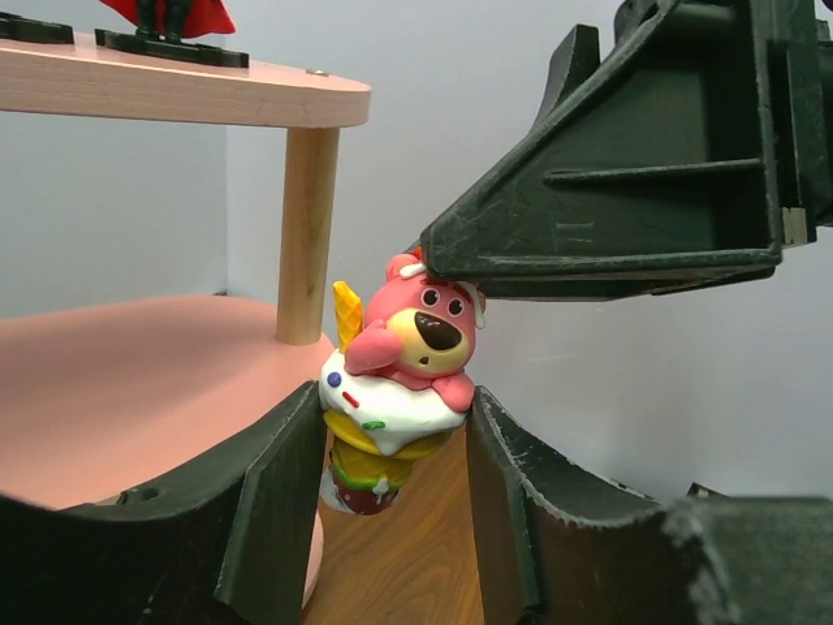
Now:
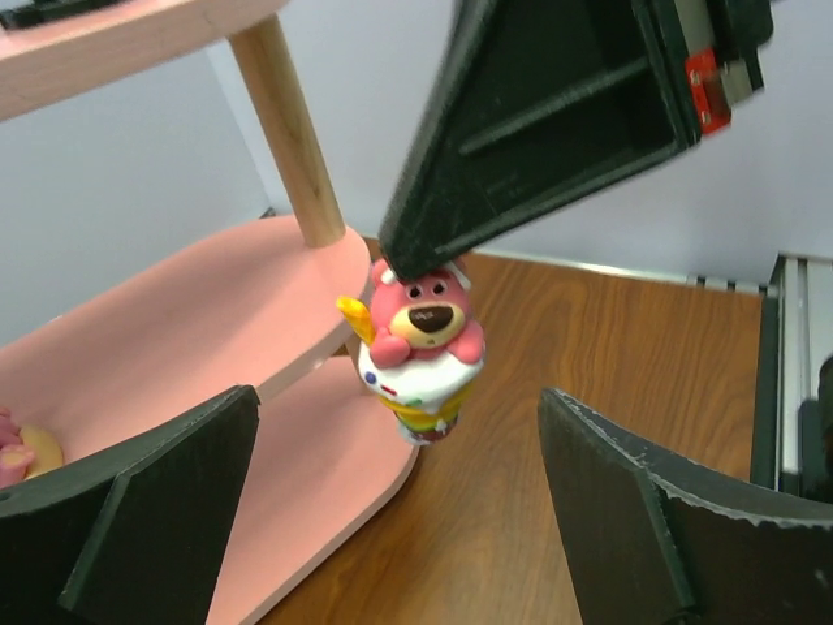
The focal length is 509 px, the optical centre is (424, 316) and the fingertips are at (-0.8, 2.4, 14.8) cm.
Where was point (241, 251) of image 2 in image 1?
[206, 321]
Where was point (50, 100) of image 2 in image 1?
[130, 115]
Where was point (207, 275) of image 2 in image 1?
[161, 333]
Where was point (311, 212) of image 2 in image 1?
[296, 308]
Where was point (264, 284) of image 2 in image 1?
[221, 362]
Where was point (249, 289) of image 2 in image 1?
[202, 362]
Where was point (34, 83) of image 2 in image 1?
[124, 96]
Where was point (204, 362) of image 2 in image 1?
[125, 427]
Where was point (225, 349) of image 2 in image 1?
[150, 422]
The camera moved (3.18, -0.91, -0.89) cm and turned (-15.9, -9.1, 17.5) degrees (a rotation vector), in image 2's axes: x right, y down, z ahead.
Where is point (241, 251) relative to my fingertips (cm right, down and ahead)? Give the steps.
Same point in image 1: (206, 321)
Lens distortion: small
Corrected for the turn = (206, 321) rotated by (15.9, 9.1, -17.5) degrees = (282, 234)
Parallax in x = 282 − 241 = 41 px
Pixels from centre = 282 − 424 = -142 px
Depth = (focal length × move right − pixels from centre × move ahead) ÷ parallax = (509 × 3.18 − (-142) × (-0.89)) ÷ 41 = (1618.62 − 126.38) ÷ 41 = 1492.24 ÷ 41 = 36.4 cm
Right of the camera ≈ -13.2 cm
Down from the camera ≈ -4.6 cm
Offset = (right, down, depth) − fingertips = (-13.2, -4.6, 36.4) − (-0.8, 2.4, 14.8) = (-12.4, -7.0, 21.6) cm
Between the fingers? no
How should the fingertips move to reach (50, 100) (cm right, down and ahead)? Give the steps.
Same point in image 1: (130, 115)
Lens distortion: small
Corrected for the turn = (130, 115) rotated by (15.9, 9.1, -17.5) degrees = (130, 55)
Parallax in x = 130 − 50 = 80 px
Pixels from centre = 130 − 424 = -294 px
Depth = (focal length × move right − pixels from centre × move ahead) ÷ parallax = (509 × 3.18 − (-294) × (-0.89)) ÷ 80 = (1618.62 − 261.66) ÷ 80 = 1356.96 ÷ 80 = 17.0 cm
Right of the camera ≈ -12.7 cm
Down from the camera ≈ -7.3 cm
Offset = (right, down, depth) − fingertips = (-12.7, -7.3, 17.0) − (-0.8, 2.4, 14.8) = (-11.9, -9.7, 2.2) cm
Between the fingers? no
